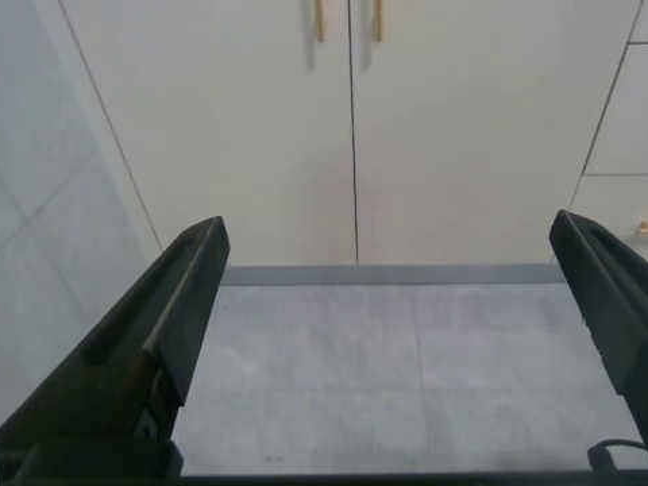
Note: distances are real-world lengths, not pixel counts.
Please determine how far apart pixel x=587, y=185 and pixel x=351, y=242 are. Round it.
Approx. 47 cm
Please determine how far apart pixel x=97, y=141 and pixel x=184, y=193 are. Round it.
Approx. 17 cm
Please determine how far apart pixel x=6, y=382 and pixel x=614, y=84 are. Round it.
Approx. 98 cm
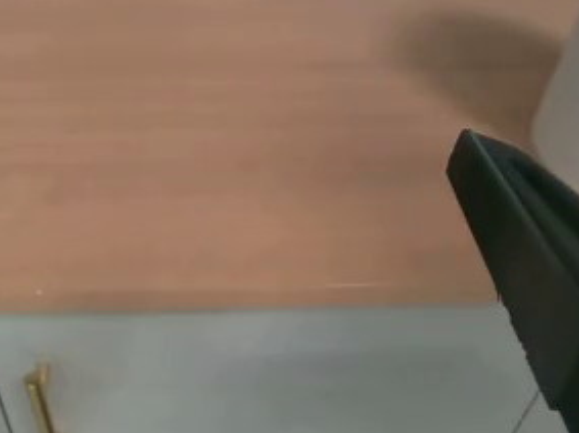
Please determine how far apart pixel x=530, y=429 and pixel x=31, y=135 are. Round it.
Approx. 46 cm
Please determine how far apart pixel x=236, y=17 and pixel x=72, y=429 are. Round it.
Approx. 41 cm
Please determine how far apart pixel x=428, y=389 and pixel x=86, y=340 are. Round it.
Approx. 25 cm
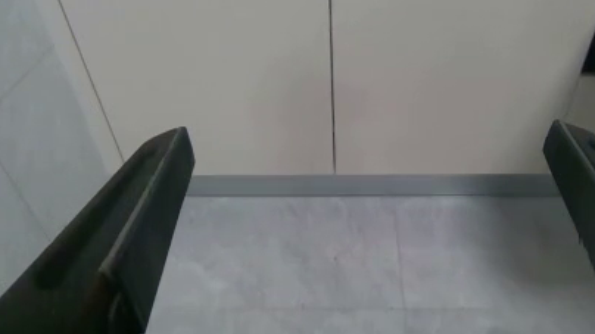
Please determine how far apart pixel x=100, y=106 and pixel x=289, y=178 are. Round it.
Approx. 40 cm
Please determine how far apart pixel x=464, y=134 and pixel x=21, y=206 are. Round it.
Approx. 73 cm
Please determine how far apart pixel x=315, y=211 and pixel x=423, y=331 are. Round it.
Approx. 35 cm
